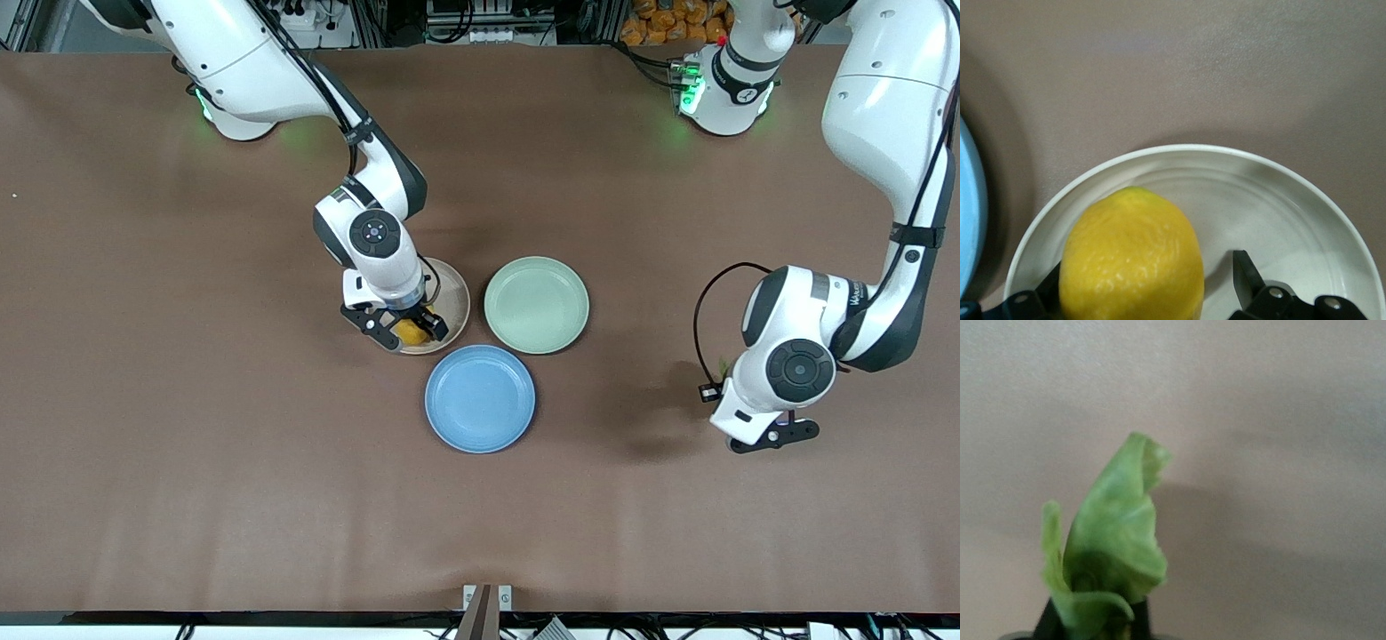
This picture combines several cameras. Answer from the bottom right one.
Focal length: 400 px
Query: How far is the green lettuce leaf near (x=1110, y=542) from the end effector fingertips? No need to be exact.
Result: From the fingertips, the distance to the green lettuce leaf near (x=1110, y=542) comes to 4 centimetres.
